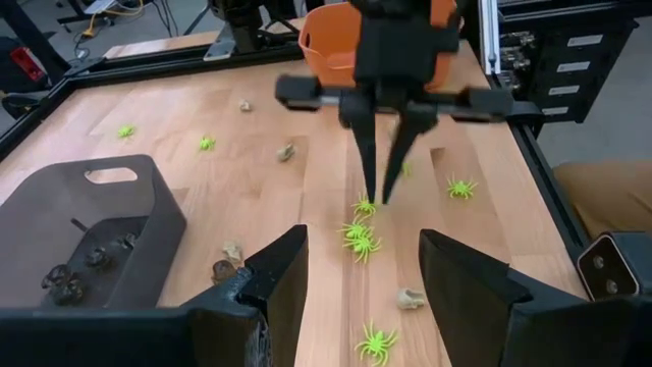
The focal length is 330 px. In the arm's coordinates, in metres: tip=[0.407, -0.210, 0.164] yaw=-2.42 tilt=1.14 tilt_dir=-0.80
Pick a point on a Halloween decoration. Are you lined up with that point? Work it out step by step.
Halloween decoration: at (459, 188)
Going straight down, the gripper lands: below the picture
Error right in the picture ≈ 0.103 m
Error up in the picture ≈ 0.165 m
Picture right, in the arm's axes = (cos(yaw), sin(yaw)) = (cos(-2.42), sin(-2.42)) = (-0.751, -0.661)
Picture up, in the arm's axes = (-sin(yaw), cos(yaw)) = (0.661, -0.751)
Move = error right * picture right + error up * picture up = 0.103 * (-0.751, -0.661) + 0.165 * (0.661, -0.751) = (0.032, -0.192) m
Goal = tip + move = (0.407, -0.210) + (0.032, -0.192) = (0.439, -0.402) m
Distance to move = sqrt(0.032^2 + (-0.192)^2) = 0.195 m
Lined up (within 0.02 m)? 0.195 >= 0.02, so no
